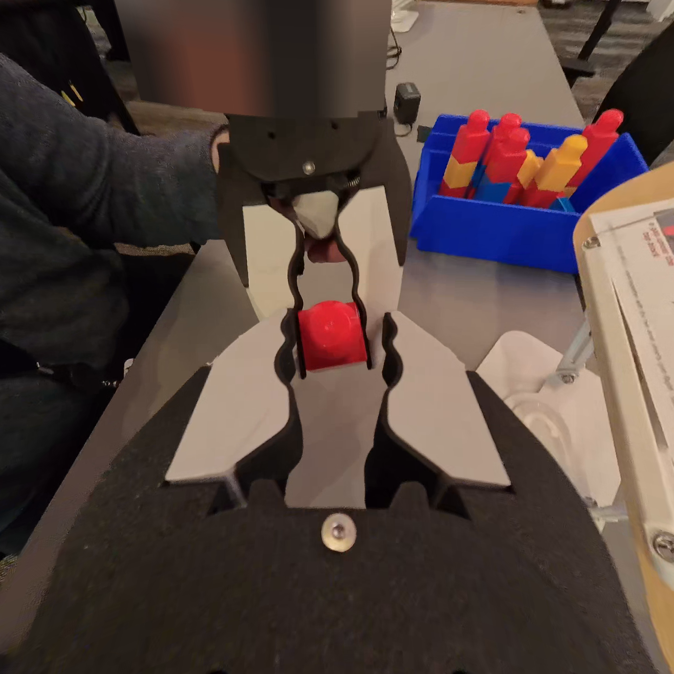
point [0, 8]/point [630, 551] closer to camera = point [630, 551]
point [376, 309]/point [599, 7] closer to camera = point [376, 309]
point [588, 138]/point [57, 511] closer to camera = point [57, 511]
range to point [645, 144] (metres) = 0.808
